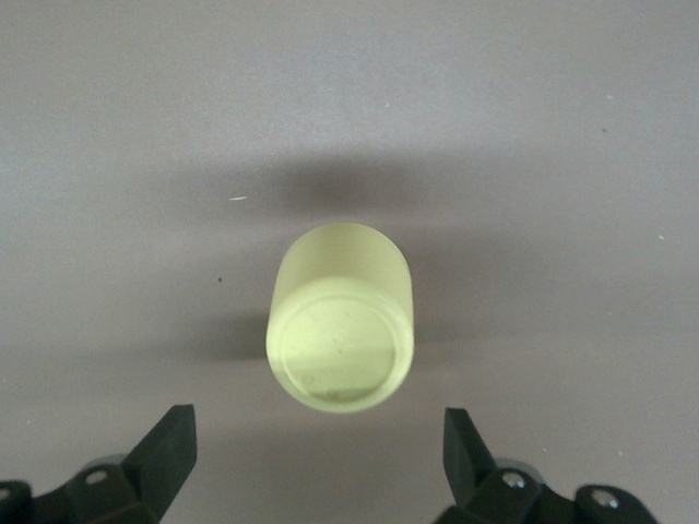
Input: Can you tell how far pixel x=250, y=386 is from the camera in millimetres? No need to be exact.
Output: Around 253 millimetres.
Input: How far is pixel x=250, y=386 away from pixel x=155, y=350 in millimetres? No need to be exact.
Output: They're about 59 millimetres apart.
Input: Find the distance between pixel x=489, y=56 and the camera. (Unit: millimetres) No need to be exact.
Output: About 212 millimetres from the camera.
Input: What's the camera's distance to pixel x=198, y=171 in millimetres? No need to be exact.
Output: The depth is 224 millimetres.
